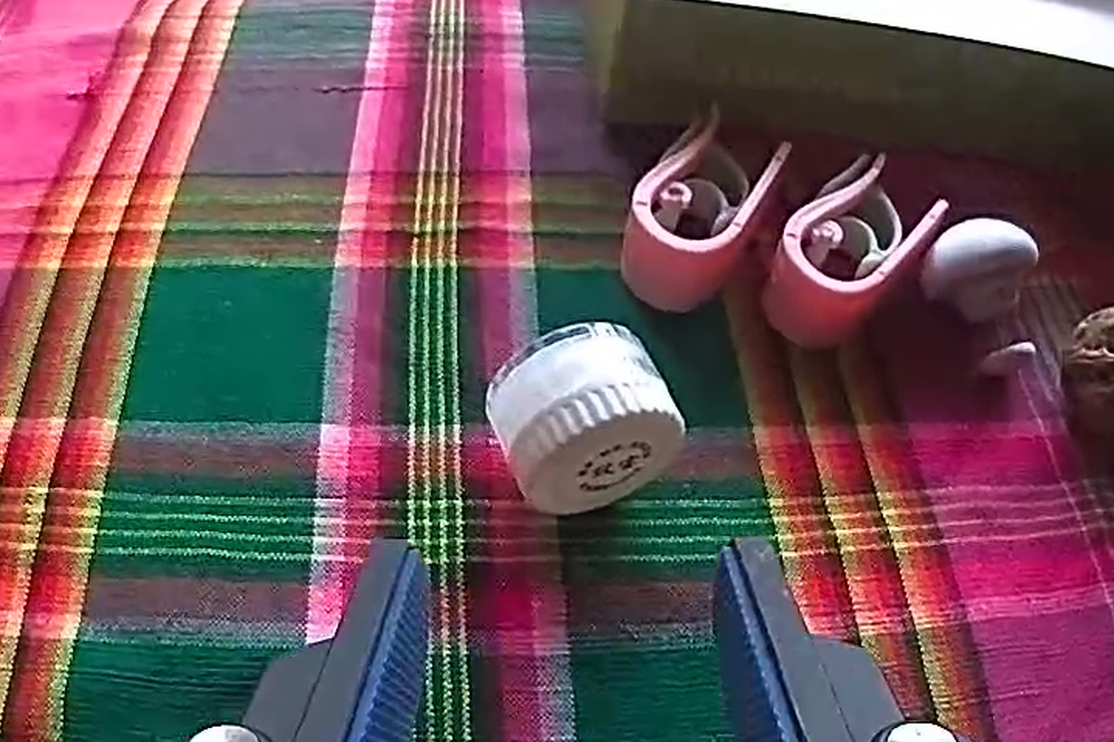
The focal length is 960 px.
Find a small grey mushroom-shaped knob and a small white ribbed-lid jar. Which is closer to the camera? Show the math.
Small grey mushroom-shaped knob: at (976, 267), depth ~ 17.4 cm
Small white ribbed-lid jar: at (581, 406), depth ~ 13.5 cm
Compare the depths: 13.5 < 17.4
Closer: small white ribbed-lid jar
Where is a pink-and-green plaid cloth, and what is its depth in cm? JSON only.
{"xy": [22, 384], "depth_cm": 15.4}
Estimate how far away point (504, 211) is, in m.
0.194
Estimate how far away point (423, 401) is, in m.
0.163
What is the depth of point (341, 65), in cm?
22.1
